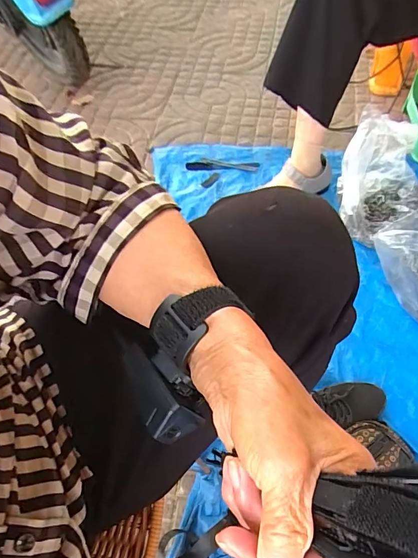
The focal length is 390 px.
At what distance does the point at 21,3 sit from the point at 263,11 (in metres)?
0.739

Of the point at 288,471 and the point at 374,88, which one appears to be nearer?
the point at 288,471

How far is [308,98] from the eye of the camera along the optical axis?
0.798 m

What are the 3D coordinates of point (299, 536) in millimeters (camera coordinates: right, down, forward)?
(37, 109, 139)

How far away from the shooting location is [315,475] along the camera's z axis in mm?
151

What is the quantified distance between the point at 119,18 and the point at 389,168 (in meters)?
1.019

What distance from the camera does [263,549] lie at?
5.58 inches

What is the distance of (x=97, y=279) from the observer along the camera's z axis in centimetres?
28.9

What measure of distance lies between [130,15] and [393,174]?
1.026 meters

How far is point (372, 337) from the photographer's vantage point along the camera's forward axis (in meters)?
0.717

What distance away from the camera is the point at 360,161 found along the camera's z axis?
0.845m

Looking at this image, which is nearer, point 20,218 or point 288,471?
point 288,471

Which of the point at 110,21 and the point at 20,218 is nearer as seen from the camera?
the point at 20,218

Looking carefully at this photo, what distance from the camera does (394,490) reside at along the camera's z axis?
119 millimetres

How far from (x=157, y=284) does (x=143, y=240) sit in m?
0.037

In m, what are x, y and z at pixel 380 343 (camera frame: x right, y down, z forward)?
(0.338, 0.127, 0.712)

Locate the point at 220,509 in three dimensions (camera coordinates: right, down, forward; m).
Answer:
(0.015, 0.377, 0.571)

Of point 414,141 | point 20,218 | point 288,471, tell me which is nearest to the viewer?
point 288,471

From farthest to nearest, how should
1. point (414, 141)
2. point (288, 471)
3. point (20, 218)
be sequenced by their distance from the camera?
1. point (414, 141)
2. point (20, 218)
3. point (288, 471)

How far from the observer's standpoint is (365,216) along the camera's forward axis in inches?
33.69

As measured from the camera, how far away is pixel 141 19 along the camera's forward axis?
4.979 ft

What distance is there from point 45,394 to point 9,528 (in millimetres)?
106

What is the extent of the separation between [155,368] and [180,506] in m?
0.481
